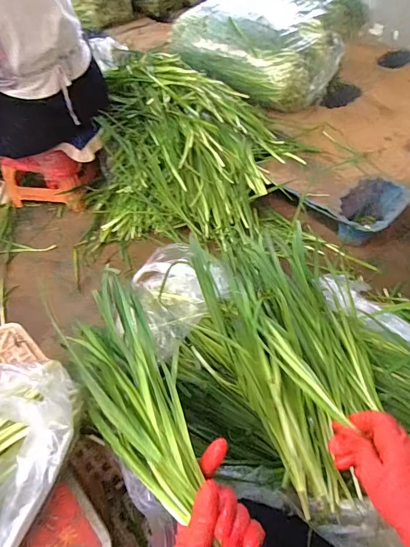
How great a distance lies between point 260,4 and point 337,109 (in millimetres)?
421

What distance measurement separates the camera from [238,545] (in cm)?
31.7

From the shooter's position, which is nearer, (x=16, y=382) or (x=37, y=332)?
(x=16, y=382)

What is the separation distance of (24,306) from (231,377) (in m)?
0.642

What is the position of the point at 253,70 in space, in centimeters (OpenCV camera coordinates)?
(15.5, -64.0, 116.5)

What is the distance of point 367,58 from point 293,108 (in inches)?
22.52

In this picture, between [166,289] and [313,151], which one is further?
[313,151]

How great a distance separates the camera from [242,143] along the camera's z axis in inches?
41.45

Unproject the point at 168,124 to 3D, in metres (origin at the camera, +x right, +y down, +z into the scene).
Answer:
(-0.098, -0.412, 1.032)

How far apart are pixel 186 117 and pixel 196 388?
77.2 centimetres

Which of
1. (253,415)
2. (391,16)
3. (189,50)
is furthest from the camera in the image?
(391,16)

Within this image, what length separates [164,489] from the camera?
36.2 cm

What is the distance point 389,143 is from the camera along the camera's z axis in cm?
111.7

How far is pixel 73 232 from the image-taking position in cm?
111.7

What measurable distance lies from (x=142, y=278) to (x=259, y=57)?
2.845 ft

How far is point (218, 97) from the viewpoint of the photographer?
1.091 metres

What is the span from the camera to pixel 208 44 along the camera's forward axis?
1.227m

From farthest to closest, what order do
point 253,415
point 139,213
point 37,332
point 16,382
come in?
point 139,213, point 37,332, point 253,415, point 16,382

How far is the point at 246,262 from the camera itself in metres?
0.693

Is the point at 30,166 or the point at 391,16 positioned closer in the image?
the point at 30,166

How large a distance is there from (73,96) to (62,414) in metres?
0.837

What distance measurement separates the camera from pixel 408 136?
1.126 m

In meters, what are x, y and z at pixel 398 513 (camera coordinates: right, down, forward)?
(0.174, 0.214, 0.329)
